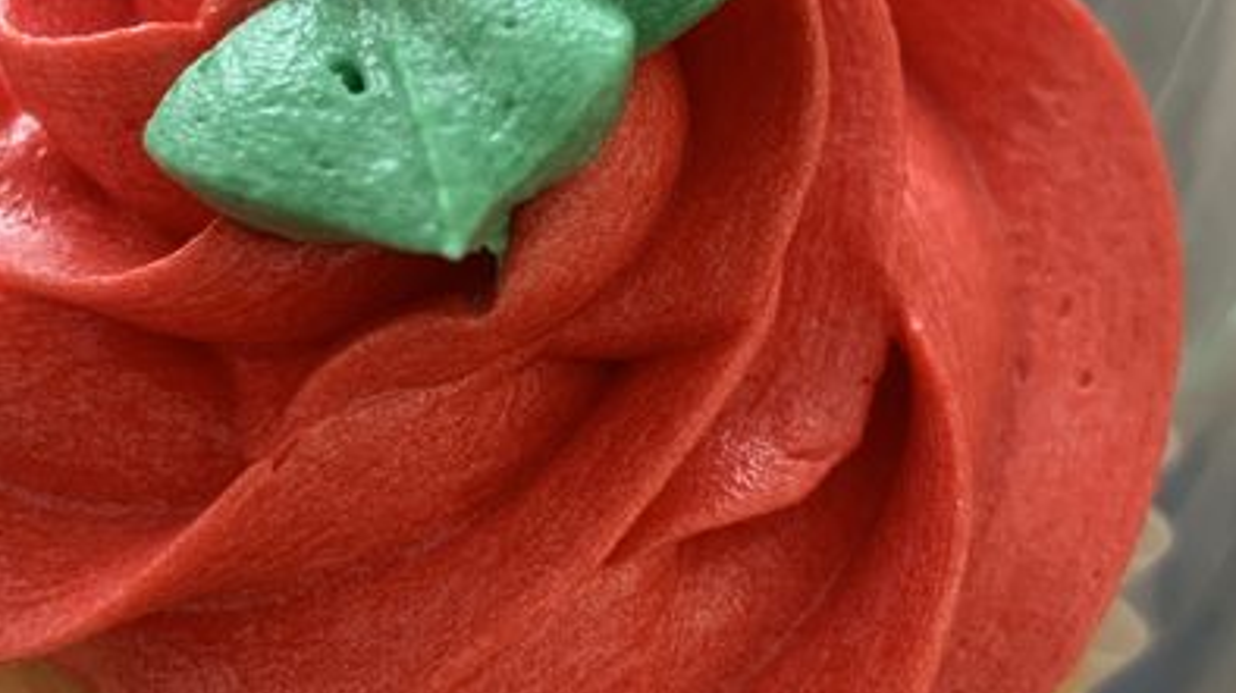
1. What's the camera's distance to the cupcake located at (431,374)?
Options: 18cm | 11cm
18cm
